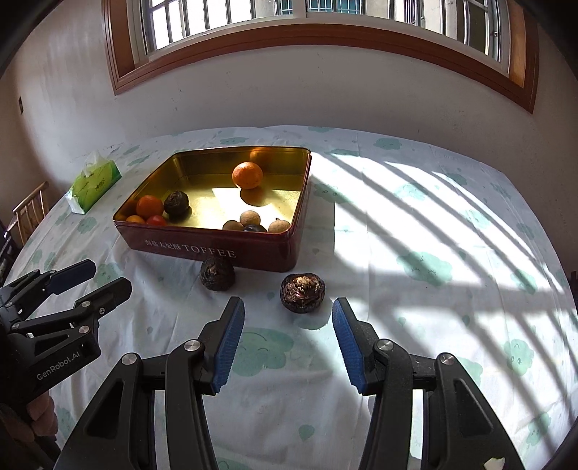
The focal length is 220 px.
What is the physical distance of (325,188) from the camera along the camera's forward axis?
30.7 centimetres

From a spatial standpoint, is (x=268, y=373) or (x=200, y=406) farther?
(x=268, y=373)

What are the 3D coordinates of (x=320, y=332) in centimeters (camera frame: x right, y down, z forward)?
(2.8, 7.2, 17.3)

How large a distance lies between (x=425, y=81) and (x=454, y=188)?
1.146 ft

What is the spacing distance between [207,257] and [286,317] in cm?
10.3

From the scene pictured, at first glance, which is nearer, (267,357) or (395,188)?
(267,357)

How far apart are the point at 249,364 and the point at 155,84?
896mm

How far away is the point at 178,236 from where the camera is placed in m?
0.205

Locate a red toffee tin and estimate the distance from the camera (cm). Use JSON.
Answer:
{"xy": [217, 250], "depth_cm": 20.8}

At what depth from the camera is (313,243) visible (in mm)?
239

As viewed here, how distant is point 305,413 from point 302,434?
1.7 cm

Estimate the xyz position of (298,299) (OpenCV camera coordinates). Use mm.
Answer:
(9, 44, 175)

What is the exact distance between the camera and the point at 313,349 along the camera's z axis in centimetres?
16.3

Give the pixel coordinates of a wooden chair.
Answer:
(31,210)

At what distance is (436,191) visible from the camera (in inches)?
11.74

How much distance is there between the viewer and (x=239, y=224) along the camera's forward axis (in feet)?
0.776

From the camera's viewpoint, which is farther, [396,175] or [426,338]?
[396,175]

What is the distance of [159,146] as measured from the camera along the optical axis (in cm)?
50.4

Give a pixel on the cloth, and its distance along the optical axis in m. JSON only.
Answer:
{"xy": [434, 253], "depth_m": 0.217}

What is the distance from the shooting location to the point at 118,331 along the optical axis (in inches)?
6.72
